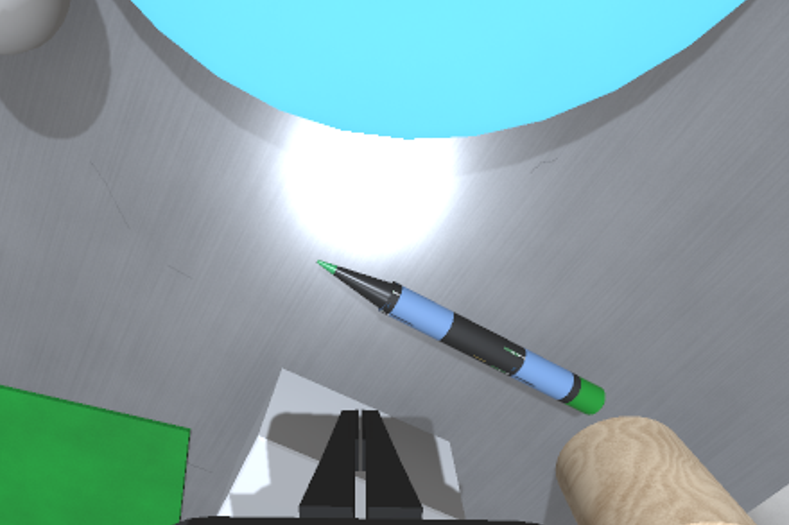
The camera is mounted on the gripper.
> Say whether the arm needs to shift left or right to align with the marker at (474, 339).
right
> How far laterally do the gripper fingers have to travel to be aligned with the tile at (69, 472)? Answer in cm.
13 cm left
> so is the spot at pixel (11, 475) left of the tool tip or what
yep
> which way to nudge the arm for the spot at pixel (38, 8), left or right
left
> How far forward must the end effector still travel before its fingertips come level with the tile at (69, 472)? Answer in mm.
51 mm
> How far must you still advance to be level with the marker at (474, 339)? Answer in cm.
3 cm
